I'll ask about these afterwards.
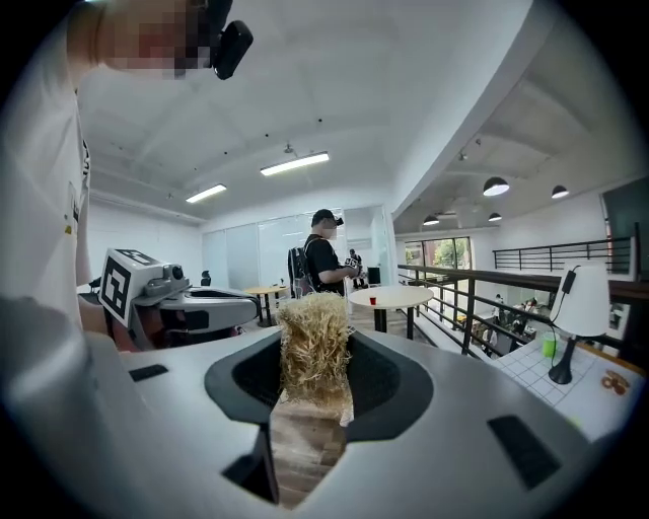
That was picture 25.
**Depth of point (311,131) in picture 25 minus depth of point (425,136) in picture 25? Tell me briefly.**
Point (311,131) in picture 25 is 3.8 feet farther back.

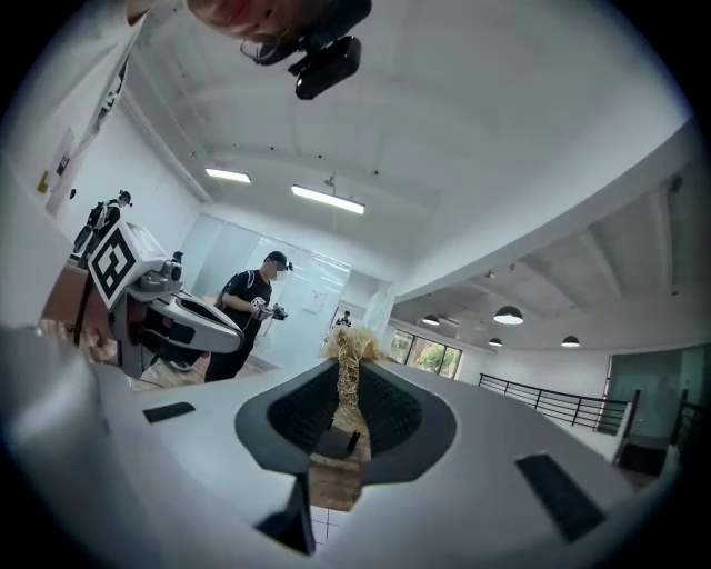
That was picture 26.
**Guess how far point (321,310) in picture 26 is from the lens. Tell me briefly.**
Depth: 10.8 feet.

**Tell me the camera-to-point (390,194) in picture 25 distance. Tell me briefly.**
Somewhere near 10.2 feet.

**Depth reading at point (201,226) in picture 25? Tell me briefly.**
Roughly 14.0 feet from the viewpoint.

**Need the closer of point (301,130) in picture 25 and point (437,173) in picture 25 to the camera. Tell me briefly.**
That would be point (437,173) in picture 25.

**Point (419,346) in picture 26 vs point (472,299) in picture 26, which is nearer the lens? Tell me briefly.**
Closer: point (472,299) in picture 26

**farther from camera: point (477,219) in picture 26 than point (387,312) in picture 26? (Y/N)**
N

